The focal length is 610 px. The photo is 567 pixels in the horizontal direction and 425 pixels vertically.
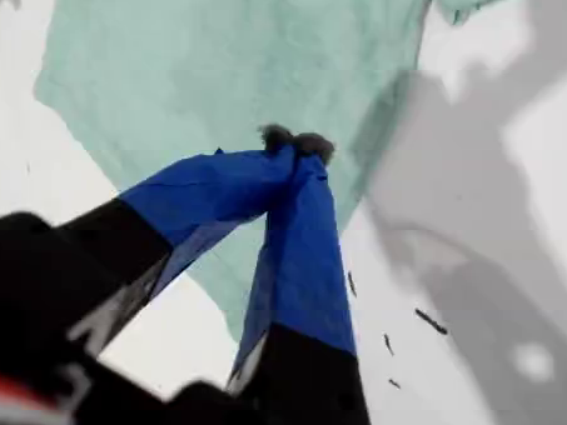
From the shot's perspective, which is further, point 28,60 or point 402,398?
point 28,60

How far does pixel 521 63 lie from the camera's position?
0.823ft

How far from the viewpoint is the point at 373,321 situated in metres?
0.307

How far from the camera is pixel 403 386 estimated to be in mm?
301

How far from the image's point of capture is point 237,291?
35.7 cm

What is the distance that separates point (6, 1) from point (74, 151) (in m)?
0.146

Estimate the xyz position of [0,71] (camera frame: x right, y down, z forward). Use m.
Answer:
(-0.226, -0.113, 0.489)

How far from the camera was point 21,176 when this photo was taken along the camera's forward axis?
1.574 ft

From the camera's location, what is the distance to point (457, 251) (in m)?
0.278

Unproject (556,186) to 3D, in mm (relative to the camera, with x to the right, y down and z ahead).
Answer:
(109, -10, 249)

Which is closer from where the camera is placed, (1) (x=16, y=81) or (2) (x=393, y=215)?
(2) (x=393, y=215)

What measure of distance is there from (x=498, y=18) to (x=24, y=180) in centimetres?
37.2

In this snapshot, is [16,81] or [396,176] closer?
[396,176]

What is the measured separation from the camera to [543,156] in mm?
250

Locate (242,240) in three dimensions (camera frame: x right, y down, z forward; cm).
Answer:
(-2.4, 1.6, 35.2)

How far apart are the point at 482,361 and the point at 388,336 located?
0.046 metres

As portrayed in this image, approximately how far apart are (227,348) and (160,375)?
0.206ft

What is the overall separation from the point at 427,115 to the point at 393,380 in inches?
5.10

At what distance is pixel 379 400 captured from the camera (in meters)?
0.310

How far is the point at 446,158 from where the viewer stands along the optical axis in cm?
27.5

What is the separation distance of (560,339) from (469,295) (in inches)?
1.55
